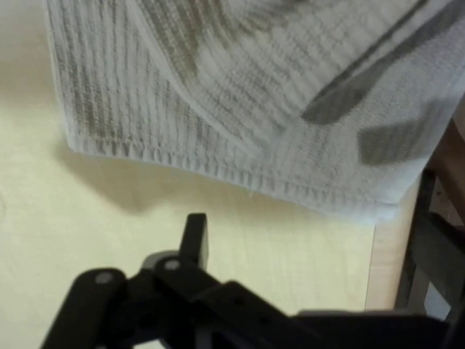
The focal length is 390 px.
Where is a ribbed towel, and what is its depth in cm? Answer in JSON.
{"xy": [112, 100], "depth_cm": 23.4}
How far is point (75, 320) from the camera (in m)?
0.090
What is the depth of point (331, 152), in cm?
22.9
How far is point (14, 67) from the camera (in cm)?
23.3
